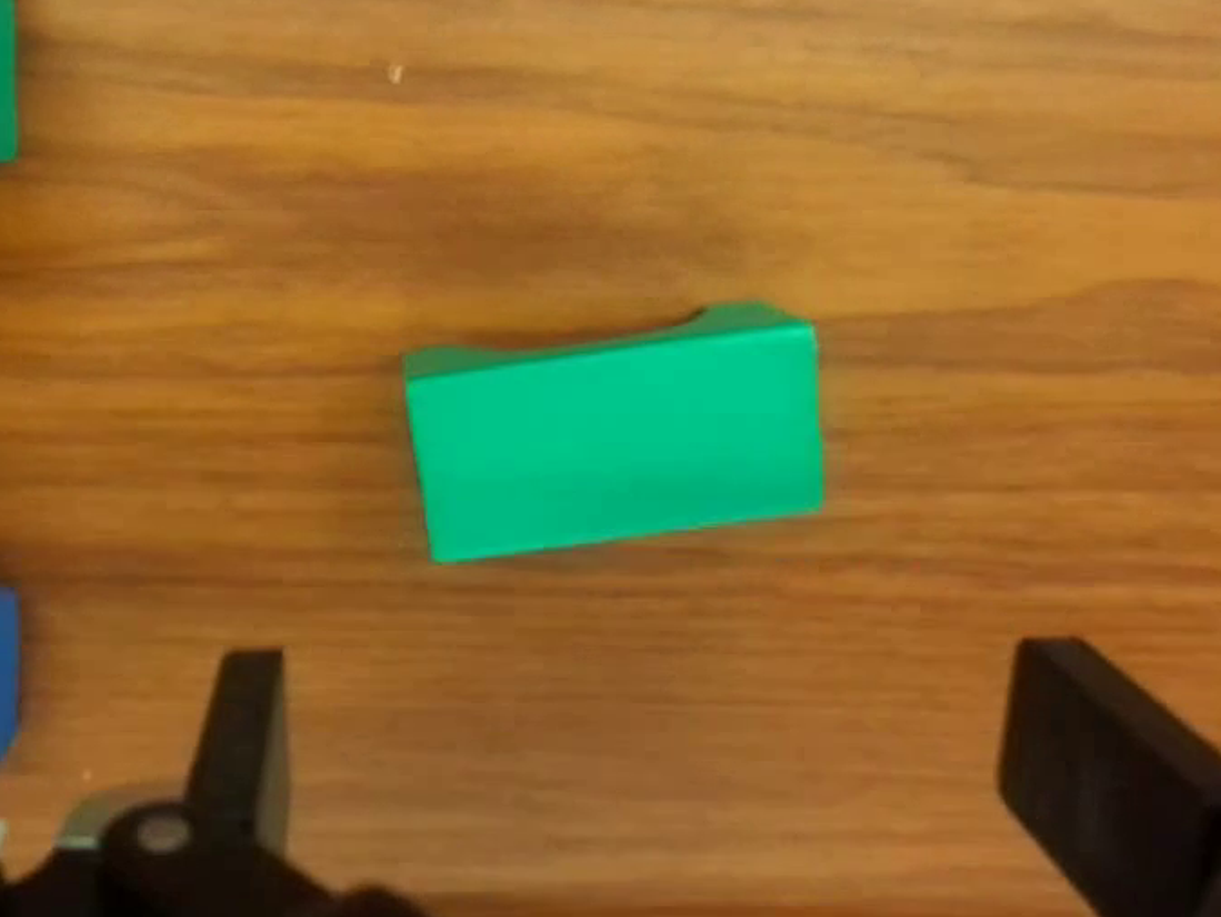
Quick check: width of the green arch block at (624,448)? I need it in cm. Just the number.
3.0
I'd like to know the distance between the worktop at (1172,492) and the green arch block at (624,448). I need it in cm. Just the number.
11.3
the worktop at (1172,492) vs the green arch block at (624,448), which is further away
worktop
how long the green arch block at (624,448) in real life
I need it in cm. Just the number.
6.1
